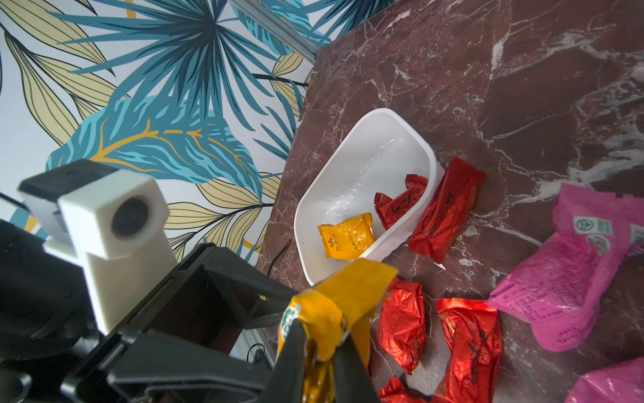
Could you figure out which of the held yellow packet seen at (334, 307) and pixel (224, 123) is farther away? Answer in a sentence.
I think pixel (224, 123).
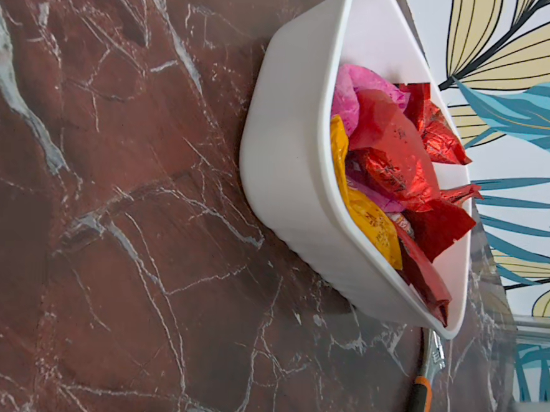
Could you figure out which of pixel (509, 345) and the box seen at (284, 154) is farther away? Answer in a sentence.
I think pixel (509, 345).
